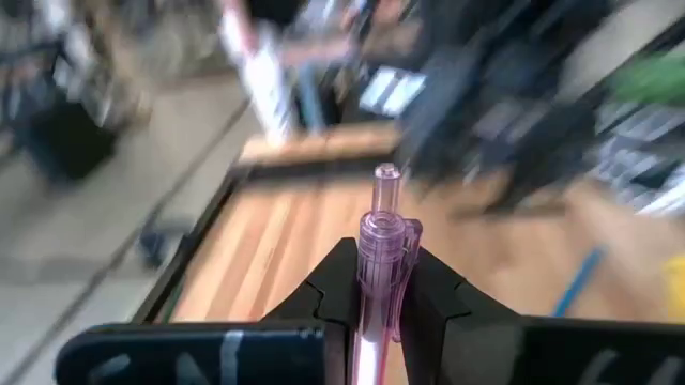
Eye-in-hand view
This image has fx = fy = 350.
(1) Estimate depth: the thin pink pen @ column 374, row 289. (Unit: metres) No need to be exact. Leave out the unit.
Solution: 0.08
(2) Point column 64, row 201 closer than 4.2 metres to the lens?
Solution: Yes.
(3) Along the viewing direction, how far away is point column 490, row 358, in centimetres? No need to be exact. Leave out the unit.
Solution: 5
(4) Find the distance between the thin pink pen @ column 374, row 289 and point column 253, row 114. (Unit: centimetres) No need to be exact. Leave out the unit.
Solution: 334
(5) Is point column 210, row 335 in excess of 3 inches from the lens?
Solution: No.
